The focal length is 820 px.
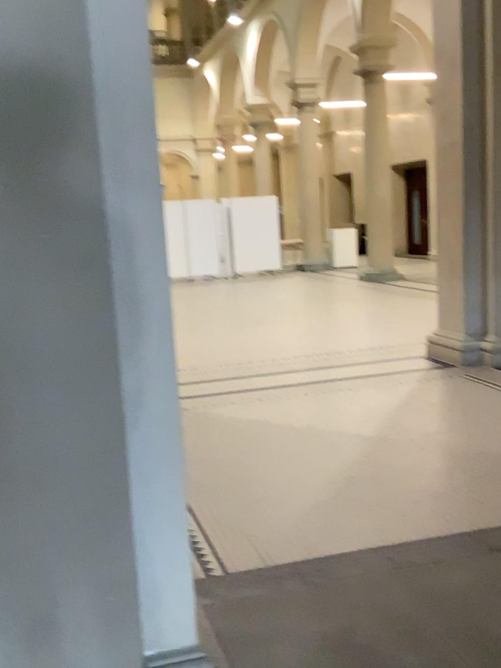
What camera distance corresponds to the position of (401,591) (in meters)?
3.28

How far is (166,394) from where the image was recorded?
2393 mm

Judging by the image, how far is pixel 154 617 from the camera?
2375 millimetres

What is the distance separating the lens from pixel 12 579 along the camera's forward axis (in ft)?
6.99

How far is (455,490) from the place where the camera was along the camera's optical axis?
4341mm

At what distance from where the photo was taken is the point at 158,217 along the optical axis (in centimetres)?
226

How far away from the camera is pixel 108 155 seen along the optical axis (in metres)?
2.17

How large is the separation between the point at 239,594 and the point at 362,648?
25.5 inches

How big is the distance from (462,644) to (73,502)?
60.5 inches

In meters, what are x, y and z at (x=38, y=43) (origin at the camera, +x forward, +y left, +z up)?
(1.98, 0.50, 0.69)

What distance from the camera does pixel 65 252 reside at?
206 centimetres

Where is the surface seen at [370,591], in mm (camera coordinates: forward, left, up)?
(3294, -484, -1039)

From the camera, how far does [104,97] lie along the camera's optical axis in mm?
2136

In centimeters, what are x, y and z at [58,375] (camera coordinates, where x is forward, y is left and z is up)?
(209, 49, -10)
